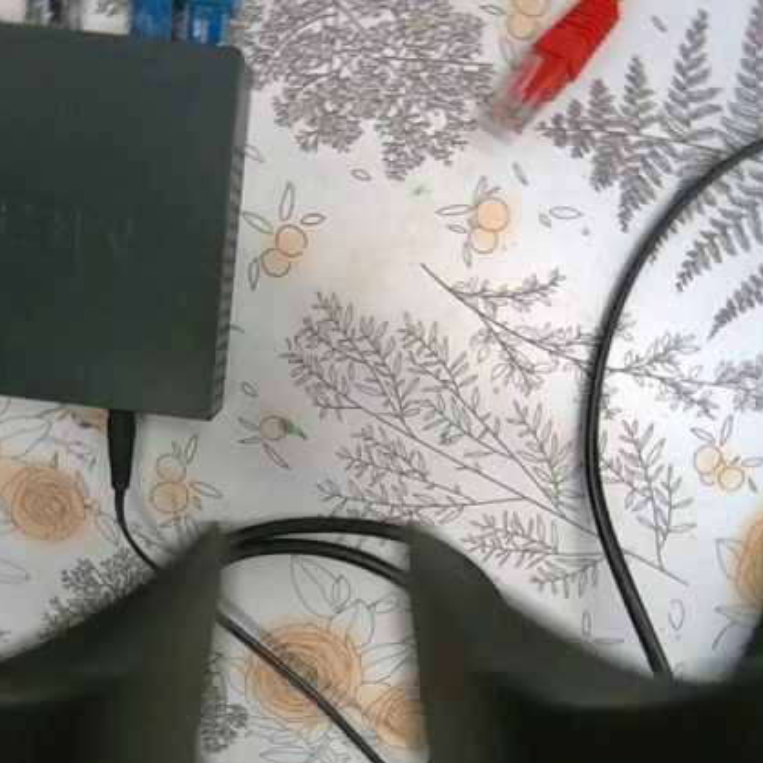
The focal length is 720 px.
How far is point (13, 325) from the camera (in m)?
0.200
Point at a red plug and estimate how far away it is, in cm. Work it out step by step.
Position in the image: (566, 46)
Endpoints: (536, 46), (577, 76)
Apparent size = sqrt((577 - 536)^2 + (76 - 46)^2) = 51 px
Physical size ≈ 1.4 cm
Distance from the camera = focal length * physical size / apparent size = 720 * 1.4 / 51 = 19.8 cm
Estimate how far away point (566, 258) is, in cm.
21.6
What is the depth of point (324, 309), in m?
0.222
